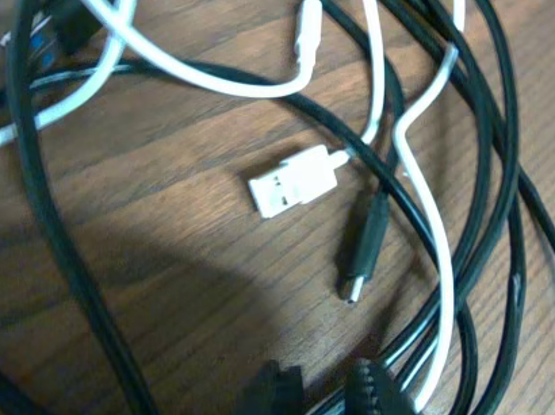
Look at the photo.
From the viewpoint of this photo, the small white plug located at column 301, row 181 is 14 centimeters away.
